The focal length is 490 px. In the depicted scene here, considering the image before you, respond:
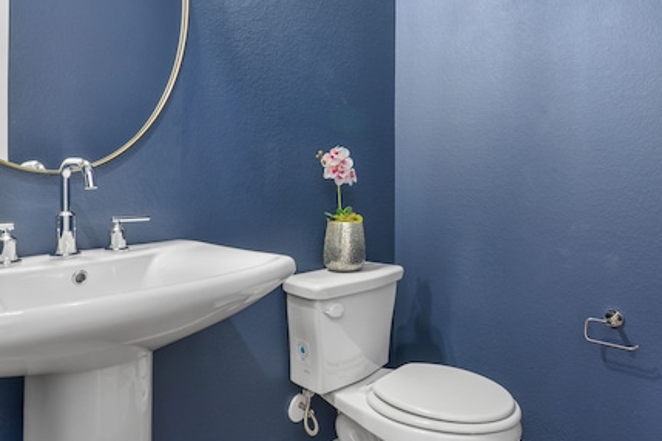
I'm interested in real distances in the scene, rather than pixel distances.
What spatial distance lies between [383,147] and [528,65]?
647 mm

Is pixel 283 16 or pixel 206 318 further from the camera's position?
pixel 283 16

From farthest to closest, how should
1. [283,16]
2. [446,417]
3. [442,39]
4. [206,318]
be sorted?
[442,39] > [283,16] > [446,417] > [206,318]

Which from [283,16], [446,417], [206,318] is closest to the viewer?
[206,318]

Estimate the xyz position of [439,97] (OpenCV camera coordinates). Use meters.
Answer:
(0.44, -0.49, 1.91)

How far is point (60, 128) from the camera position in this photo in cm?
115

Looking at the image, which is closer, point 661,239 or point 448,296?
point 661,239

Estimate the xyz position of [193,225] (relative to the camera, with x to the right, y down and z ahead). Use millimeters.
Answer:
(-365, 11, 1385)

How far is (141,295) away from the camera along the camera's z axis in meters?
0.78

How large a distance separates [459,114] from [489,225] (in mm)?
447

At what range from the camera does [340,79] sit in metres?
1.78

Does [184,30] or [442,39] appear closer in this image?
[184,30]

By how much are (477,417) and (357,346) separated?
1.50 ft

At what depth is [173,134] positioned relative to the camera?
1.33 metres

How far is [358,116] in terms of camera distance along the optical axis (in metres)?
1.86

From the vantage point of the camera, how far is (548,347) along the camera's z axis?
1677 mm

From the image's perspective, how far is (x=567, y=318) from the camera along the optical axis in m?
1.62

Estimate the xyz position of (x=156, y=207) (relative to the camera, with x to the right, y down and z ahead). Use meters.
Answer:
(-0.44, -0.04, 1.31)

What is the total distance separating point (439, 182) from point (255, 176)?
0.78 metres

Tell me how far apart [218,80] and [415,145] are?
890 millimetres

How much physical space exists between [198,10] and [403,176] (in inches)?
40.7

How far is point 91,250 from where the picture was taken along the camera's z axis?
3.90ft

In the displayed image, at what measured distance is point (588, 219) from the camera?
61.3 inches
